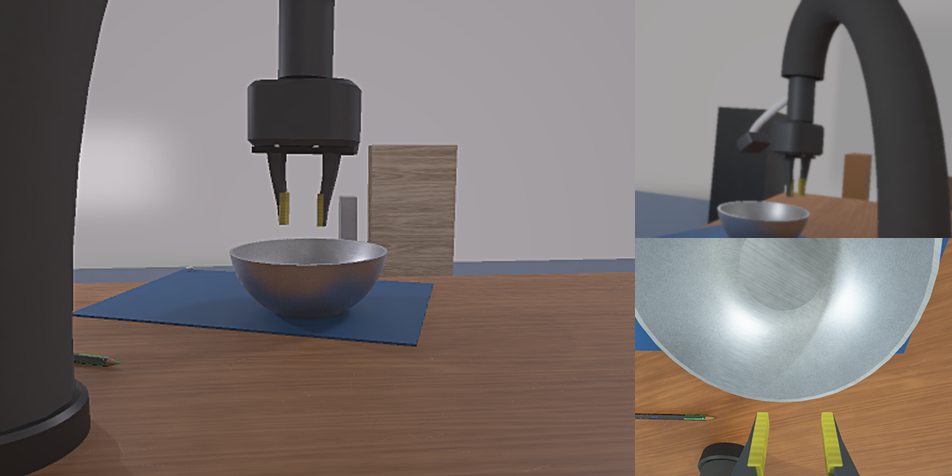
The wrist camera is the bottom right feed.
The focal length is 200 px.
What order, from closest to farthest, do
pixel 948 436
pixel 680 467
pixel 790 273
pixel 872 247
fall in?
1. pixel 872 247
2. pixel 790 273
3. pixel 948 436
4. pixel 680 467

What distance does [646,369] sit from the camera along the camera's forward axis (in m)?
0.219

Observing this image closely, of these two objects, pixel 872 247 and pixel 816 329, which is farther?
pixel 816 329

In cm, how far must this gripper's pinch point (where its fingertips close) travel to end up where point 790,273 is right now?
10.4

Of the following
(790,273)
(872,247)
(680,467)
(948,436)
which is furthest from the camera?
(680,467)

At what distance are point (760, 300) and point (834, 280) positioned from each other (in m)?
0.060

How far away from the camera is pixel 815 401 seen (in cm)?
24.5

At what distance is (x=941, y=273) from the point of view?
15.5cm

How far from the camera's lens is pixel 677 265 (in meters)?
0.127

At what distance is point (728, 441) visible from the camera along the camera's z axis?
0.301 meters

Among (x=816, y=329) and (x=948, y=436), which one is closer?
(x=816, y=329)

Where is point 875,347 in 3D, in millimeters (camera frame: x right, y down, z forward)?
(54, -6, 134)

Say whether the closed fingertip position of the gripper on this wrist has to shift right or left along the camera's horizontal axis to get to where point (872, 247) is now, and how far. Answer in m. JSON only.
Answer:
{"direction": "right", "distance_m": 0.047}

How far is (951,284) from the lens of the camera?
0.525ft

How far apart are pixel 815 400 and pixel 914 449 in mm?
185

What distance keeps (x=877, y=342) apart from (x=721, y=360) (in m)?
0.111

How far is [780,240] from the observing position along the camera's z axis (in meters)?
0.139

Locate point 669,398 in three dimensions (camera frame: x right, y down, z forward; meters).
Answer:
(-0.150, 0.050, 0.247)

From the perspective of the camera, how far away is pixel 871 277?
0.439ft

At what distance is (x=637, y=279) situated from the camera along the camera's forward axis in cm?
10.8

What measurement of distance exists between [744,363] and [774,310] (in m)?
0.050

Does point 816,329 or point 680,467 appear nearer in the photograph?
point 816,329

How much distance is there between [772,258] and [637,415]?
0.260m

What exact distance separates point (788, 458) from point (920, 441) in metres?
0.197

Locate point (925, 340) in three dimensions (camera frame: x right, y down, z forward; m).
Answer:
(0.123, -0.015, 0.191)

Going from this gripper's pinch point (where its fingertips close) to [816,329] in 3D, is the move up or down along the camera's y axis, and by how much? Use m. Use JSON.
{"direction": "up", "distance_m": 0.057}

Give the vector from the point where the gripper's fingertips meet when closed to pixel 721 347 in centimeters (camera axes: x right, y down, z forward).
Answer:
(-5.6, -4.1, 4.3)
